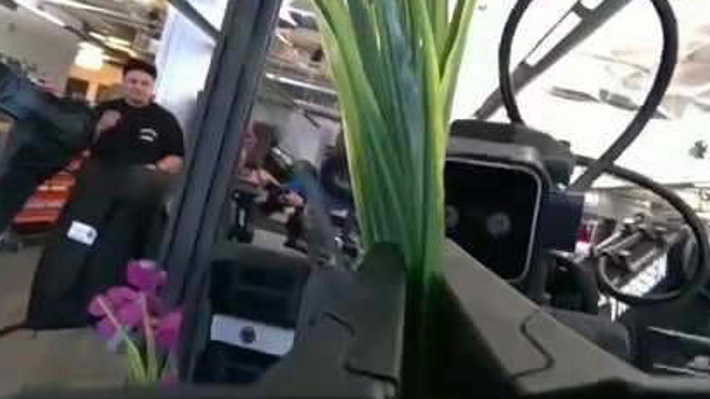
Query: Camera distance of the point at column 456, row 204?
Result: 8.1 inches
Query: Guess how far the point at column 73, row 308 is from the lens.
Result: 84.8 inches
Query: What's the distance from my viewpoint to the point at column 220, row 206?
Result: 17.7 inches
